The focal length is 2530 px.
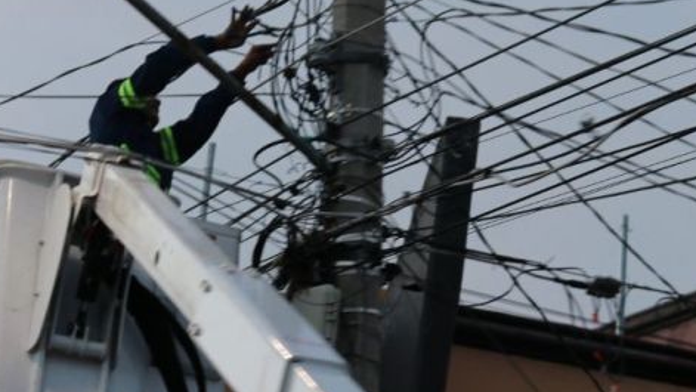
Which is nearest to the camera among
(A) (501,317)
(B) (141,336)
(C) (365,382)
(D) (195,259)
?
(D) (195,259)

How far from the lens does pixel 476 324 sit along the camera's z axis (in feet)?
53.2

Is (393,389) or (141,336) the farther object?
(393,389)

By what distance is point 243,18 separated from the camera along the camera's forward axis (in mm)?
11923

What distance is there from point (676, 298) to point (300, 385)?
7.89 m

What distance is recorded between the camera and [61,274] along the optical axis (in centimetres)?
884

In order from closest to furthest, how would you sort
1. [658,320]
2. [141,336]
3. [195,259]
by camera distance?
1. [195,259]
2. [141,336]
3. [658,320]

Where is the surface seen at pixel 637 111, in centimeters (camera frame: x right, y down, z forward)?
(119, -35, 1044)

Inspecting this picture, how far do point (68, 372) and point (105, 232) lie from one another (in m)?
0.51

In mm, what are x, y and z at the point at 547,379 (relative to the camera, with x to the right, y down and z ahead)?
(1310, 1204, 16594)

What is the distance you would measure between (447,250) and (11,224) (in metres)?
3.85

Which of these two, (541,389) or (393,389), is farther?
(541,389)

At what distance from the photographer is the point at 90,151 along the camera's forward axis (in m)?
8.91

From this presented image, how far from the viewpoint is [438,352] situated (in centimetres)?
1310

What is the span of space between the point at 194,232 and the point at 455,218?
460cm

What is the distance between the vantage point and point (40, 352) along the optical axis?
8825 millimetres

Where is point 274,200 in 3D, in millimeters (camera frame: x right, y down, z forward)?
(-348, 21, 11912)

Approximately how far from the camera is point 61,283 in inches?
349

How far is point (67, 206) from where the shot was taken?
8.98 m

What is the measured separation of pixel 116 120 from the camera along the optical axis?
11.4 metres

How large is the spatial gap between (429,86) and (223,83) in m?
1.78

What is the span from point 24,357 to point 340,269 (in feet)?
9.28
